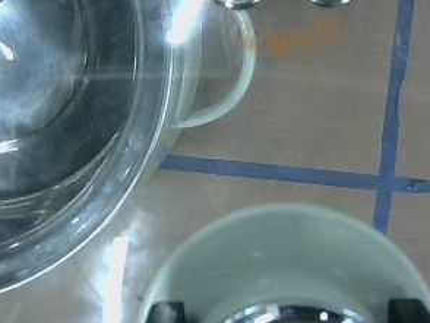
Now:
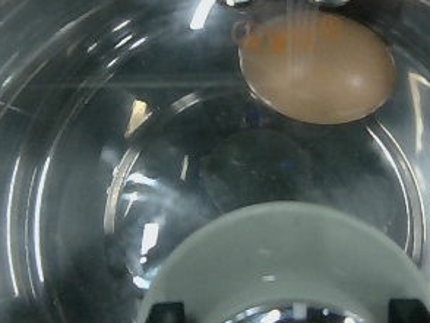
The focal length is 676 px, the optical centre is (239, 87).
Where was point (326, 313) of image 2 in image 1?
moved
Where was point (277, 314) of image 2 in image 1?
moved
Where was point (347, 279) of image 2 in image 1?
moved
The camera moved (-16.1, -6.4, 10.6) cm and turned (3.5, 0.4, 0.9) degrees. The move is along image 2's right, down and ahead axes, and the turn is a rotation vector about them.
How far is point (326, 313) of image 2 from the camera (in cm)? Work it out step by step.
Match in image 1: it moved, so can't triangulate
Depth ≈ 13.3 cm
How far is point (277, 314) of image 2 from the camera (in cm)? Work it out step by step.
Match in image 1: it moved, so can't triangulate
Depth ≈ 13.3 cm
